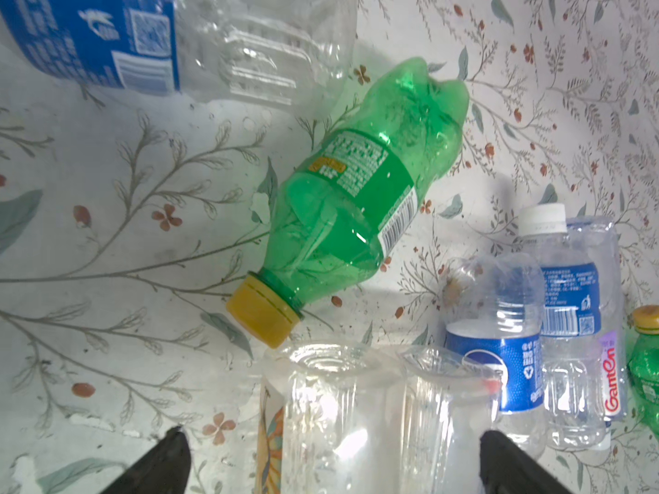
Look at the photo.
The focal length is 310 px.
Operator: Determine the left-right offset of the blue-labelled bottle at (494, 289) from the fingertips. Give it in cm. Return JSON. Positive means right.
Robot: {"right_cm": 9.5}
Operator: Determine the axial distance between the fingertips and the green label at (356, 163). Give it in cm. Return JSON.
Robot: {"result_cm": 7.5}
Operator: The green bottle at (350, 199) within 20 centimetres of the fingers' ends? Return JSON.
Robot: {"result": true}
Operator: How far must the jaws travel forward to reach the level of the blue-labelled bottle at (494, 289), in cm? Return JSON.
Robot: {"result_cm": 10.6}
